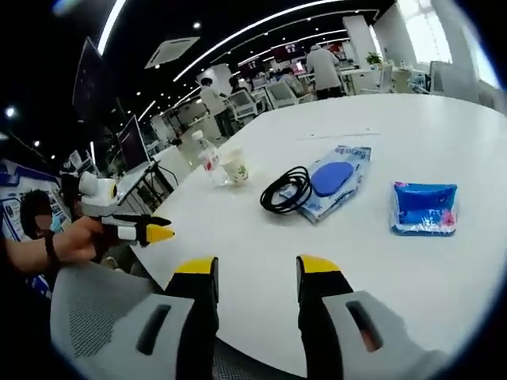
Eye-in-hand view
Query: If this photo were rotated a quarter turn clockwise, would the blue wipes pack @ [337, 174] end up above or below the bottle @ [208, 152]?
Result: below
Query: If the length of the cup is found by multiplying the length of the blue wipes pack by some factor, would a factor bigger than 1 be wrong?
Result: yes
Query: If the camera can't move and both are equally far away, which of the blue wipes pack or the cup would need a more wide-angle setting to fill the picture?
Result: the blue wipes pack
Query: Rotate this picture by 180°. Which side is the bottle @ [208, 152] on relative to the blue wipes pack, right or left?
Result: right
